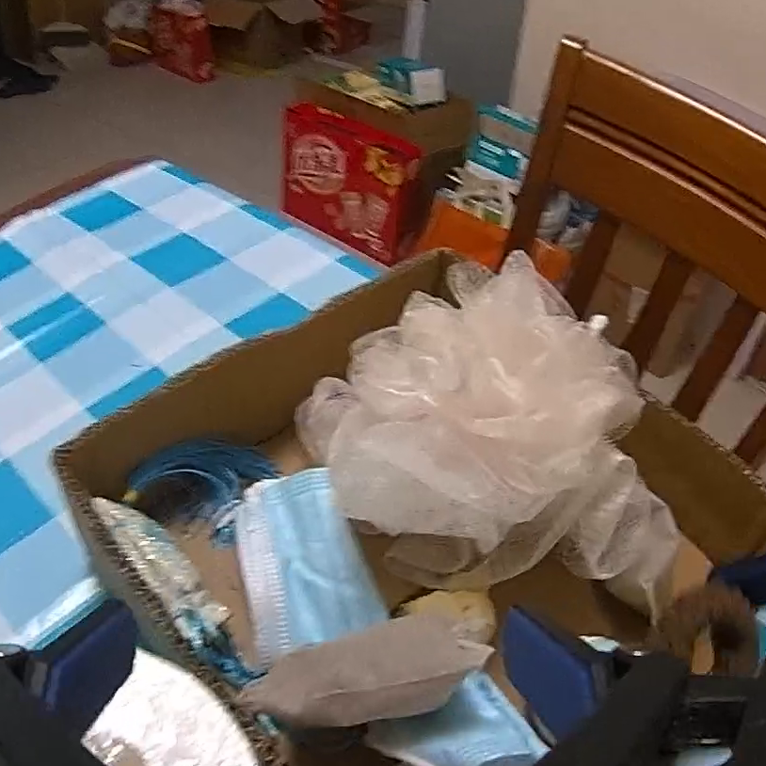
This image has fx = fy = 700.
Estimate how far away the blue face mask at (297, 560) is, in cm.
29.4
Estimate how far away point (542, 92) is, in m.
1.583
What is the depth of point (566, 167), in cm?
64.8
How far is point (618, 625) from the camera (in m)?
0.306
